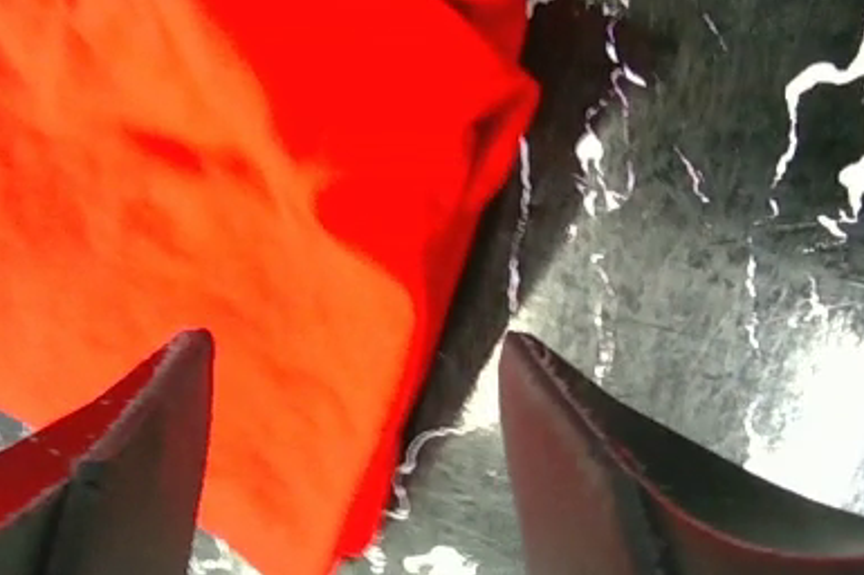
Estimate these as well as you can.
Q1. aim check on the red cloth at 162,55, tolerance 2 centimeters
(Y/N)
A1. N.

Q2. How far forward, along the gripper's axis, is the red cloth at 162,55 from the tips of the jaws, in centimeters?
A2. 8.4

